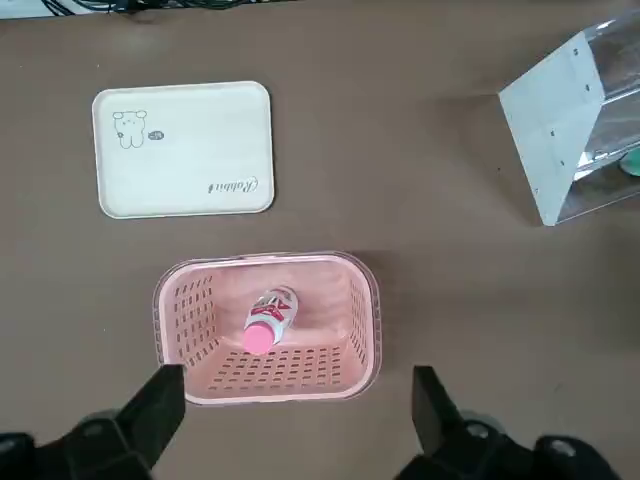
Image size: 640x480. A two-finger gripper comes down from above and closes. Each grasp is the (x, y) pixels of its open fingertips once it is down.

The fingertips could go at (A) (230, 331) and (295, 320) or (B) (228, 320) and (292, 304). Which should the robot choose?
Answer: A

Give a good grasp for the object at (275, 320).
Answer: [[257, 299], [273, 361]]

